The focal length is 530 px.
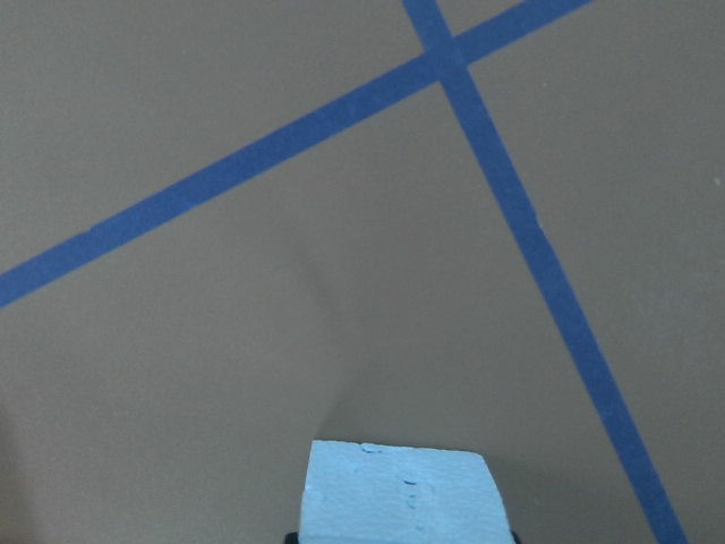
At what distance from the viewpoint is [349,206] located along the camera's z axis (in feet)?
0.584

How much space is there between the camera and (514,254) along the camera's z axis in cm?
18.0

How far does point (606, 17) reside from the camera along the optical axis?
173 millimetres

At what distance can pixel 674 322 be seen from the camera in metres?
0.182

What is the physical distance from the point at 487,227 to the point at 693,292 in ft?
0.248

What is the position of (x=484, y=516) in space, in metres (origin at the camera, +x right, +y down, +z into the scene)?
(0.035, 0.069, 0.150)

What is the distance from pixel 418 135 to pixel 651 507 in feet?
0.512

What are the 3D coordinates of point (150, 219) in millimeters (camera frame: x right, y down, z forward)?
(-72, -19, 178)

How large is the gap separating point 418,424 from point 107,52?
16.3 cm

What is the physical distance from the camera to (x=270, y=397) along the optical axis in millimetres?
183

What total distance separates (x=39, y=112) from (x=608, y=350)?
0.688ft

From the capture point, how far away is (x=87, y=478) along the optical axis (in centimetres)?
18.6

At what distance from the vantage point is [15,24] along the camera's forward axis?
0.172 m

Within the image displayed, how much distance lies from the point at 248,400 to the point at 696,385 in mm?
157

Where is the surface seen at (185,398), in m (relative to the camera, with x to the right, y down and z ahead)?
(-0.062, 0.043, 0.183)

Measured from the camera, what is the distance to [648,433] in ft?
0.610

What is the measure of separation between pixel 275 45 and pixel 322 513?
0.145 meters

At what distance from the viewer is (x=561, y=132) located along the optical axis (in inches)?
6.95
